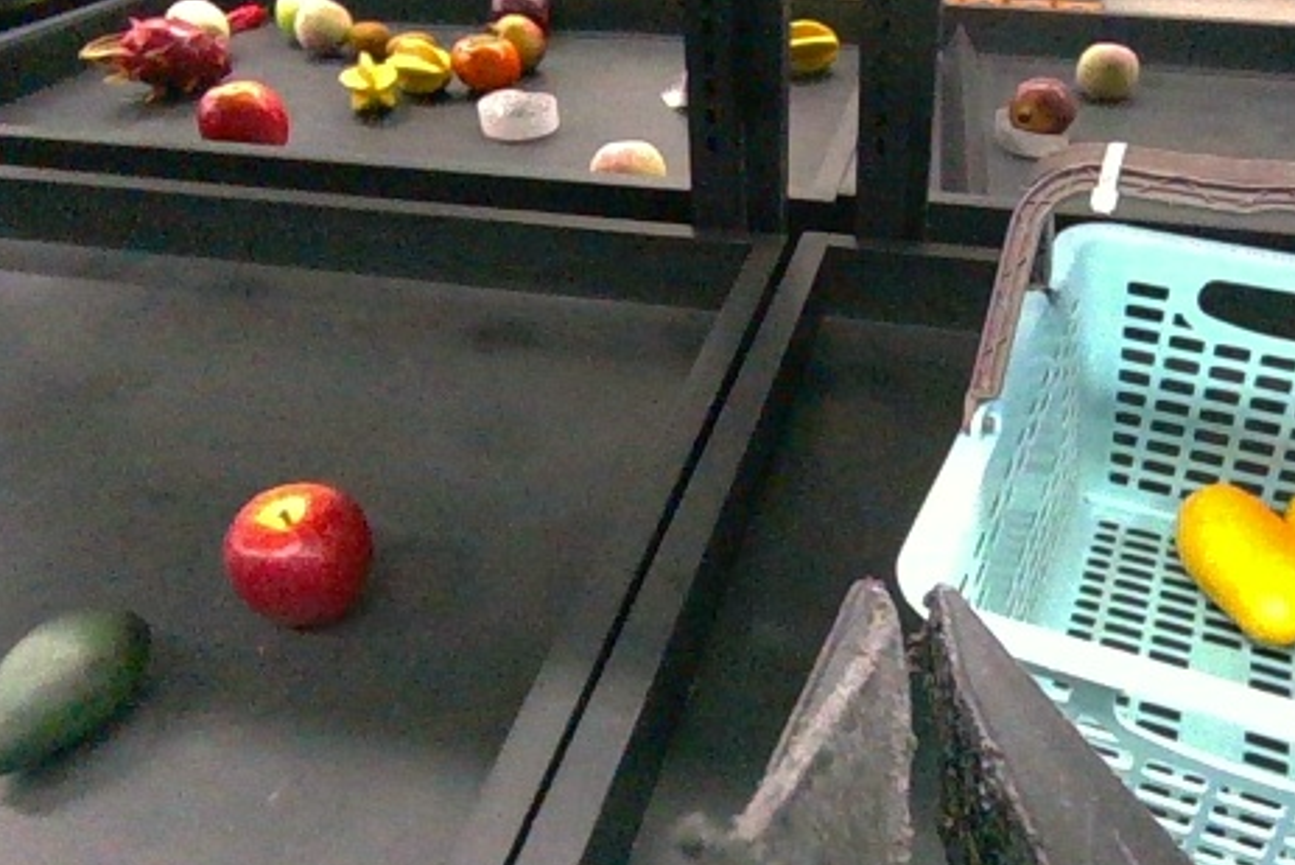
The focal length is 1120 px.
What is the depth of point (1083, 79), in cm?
147.6
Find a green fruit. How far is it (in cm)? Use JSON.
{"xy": [57, 692], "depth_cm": 56.2}
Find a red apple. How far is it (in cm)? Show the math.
Position in the image: (297, 552)
Edges: (297, 482), (297, 628)
Size in the image = 628 - 482 = 146 px
True size: about 8.3 cm
Depth = focal length * true size / size in the image = 1120 * 8.3 / 146 = 63.7 cm
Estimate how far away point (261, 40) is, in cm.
169.8
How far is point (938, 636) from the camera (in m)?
0.096
